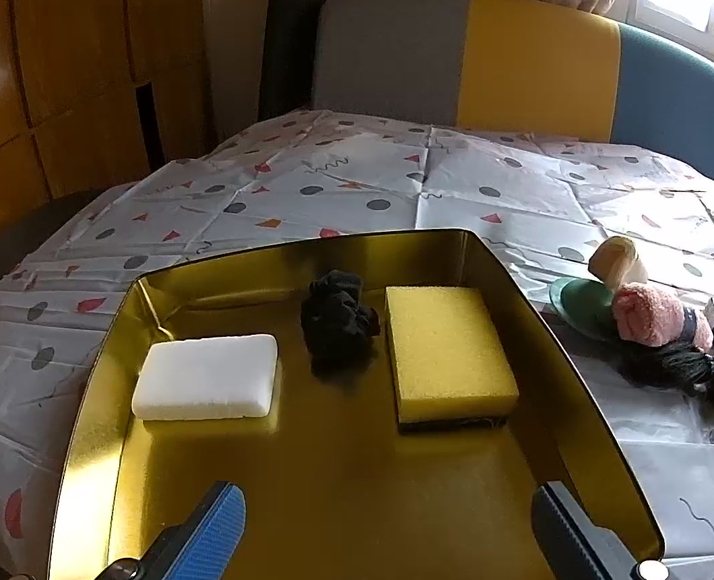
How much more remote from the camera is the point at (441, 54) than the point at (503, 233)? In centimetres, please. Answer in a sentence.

With the point at (503, 233) set to zero depth, the point at (441, 54) sits at 45.1 cm.

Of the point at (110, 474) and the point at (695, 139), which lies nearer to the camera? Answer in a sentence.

Comparing the point at (110, 474) and the point at (695, 139), the smaller distance from the camera belongs to the point at (110, 474).

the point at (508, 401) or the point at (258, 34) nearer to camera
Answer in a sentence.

From the camera's viewpoint, the closer of the point at (508, 401) and the point at (258, 34) is the point at (508, 401).

